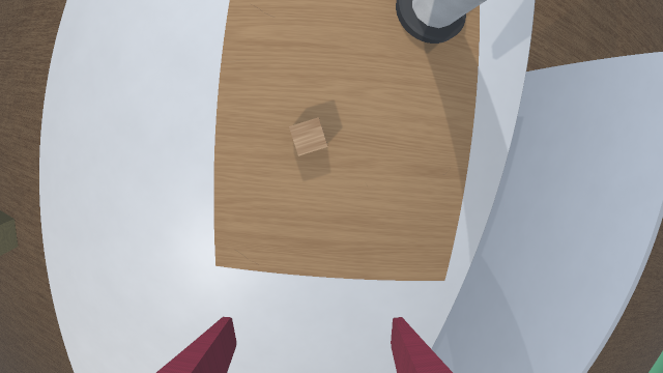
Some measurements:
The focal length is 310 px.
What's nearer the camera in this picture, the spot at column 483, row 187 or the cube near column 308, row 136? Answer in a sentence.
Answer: That's the cube near column 308, row 136.
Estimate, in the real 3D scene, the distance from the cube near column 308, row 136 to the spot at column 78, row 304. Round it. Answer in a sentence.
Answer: My estimate is 0.54m.
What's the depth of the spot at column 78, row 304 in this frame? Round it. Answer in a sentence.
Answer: That's 0.41m.
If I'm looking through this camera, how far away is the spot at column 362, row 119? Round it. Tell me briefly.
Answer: 0.36m, roughly.
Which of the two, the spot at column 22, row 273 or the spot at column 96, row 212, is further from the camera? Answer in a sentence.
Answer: My answer is the spot at column 22, row 273.
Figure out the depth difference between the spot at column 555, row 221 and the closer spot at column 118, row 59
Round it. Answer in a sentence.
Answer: My estimate is 0.17m.
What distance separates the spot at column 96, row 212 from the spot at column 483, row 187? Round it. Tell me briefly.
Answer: About 0.57m apart.
